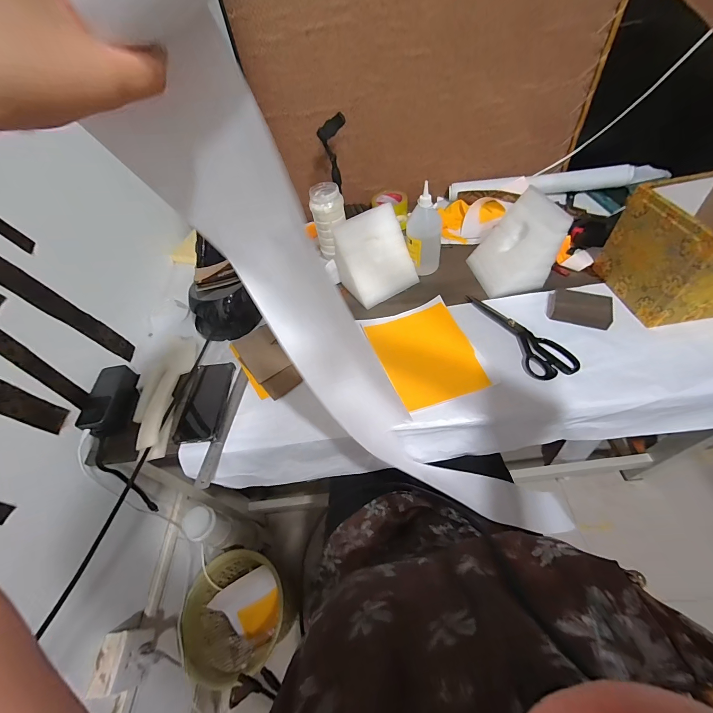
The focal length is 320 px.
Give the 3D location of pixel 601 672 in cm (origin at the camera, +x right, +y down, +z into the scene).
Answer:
(12.6, 16.3, 16.2)

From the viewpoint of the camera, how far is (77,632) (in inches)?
22.12

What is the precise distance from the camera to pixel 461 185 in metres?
0.903

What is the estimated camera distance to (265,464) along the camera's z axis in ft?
1.872

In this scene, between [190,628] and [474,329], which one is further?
[190,628]

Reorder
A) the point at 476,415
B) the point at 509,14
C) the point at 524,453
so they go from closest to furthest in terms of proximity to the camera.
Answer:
the point at 476,415, the point at 509,14, the point at 524,453

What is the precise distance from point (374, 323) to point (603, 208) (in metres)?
0.694

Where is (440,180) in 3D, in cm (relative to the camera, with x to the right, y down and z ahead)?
(24.6, -51.5, 92.3)

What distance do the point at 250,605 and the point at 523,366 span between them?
1.035m

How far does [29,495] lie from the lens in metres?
0.499

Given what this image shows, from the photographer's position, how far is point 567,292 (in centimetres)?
62.4

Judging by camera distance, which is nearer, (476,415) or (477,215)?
(476,415)

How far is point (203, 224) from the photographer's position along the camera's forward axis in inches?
11.46

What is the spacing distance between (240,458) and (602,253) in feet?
2.748

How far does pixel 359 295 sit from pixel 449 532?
48.2 centimetres

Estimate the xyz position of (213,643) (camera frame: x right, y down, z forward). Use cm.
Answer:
(-39.2, 78.8, 86.6)

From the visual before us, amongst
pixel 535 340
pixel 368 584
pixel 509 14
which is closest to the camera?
pixel 368 584

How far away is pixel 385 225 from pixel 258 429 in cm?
49.7

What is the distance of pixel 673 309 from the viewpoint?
55.7 cm

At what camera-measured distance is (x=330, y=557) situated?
544mm

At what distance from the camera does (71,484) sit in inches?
21.59

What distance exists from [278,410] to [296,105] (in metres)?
0.755

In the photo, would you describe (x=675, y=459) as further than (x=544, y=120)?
Yes
